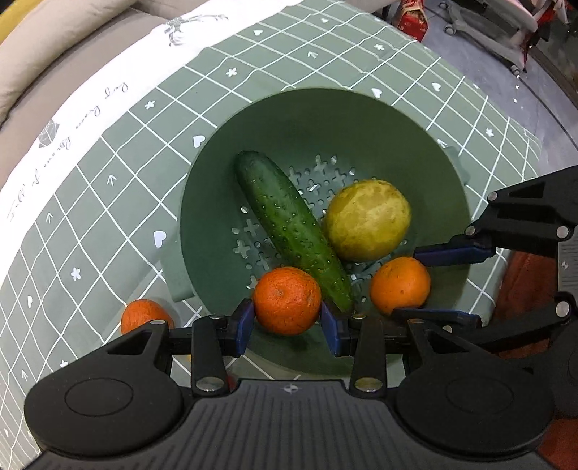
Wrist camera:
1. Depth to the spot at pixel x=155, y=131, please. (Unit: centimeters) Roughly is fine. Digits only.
26
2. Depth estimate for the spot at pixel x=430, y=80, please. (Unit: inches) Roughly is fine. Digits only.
11
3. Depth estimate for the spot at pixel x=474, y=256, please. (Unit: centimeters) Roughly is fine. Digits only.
13
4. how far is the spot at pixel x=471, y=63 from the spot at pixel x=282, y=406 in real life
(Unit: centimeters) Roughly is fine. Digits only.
152
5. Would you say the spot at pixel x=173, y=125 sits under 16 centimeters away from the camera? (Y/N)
N.
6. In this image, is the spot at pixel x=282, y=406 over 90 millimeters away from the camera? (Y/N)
N.
